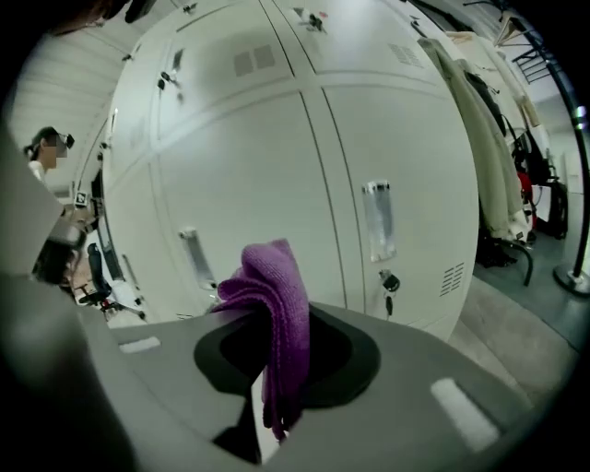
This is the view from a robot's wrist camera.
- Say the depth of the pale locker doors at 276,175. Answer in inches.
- 6.6 inches
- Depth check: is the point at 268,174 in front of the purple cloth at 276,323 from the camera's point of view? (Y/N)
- N
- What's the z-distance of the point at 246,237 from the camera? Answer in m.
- 0.187 metres
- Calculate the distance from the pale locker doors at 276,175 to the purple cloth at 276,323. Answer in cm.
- 15.8 centimetres
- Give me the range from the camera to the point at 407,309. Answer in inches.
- 7.9 inches
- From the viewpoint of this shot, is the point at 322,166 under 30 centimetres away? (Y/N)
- Y
